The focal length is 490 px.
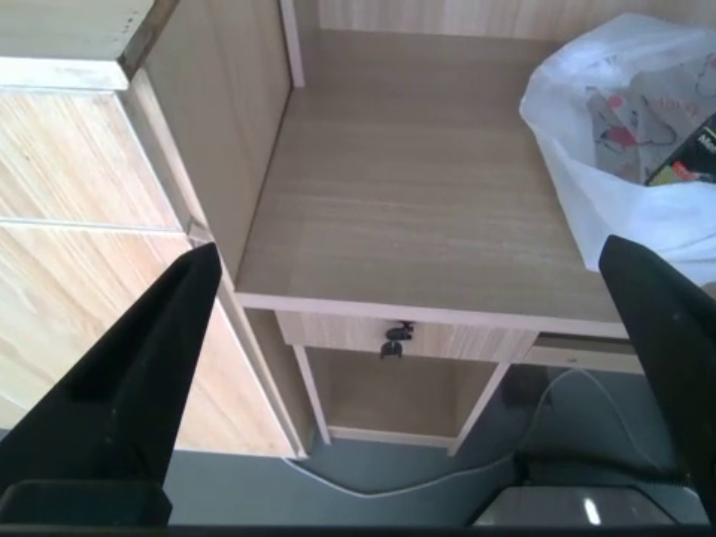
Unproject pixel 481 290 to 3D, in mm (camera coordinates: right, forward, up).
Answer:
(119, 480, -22)

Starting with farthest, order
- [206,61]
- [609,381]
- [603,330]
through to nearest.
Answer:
[609,381] → [603,330] → [206,61]

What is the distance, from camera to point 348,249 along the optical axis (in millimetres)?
510

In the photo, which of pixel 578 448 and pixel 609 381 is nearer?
pixel 578 448

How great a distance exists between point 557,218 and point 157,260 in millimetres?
400

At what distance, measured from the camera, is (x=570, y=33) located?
0.704 metres

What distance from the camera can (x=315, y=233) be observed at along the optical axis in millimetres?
522

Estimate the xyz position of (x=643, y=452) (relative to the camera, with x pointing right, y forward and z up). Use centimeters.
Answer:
(60.8, 104.6, -39.2)

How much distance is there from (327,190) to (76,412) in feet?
1.609

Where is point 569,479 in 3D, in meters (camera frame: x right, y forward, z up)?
(0.435, 1.015, -0.436)

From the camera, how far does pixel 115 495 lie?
67 millimetres

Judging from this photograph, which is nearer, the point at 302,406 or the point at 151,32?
the point at 151,32

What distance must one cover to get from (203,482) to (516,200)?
863 millimetres

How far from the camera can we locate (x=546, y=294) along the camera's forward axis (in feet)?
1.565

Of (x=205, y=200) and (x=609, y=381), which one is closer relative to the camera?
(x=205, y=200)

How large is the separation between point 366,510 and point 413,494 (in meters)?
0.102

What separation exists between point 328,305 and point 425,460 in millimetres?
698

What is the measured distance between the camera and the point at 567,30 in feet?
2.305

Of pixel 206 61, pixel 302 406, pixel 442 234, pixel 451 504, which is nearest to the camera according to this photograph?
pixel 206 61

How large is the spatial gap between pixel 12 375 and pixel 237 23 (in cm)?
59.9

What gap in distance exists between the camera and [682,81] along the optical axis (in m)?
0.577

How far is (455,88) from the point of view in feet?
2.177

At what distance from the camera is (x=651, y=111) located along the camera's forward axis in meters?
0.612
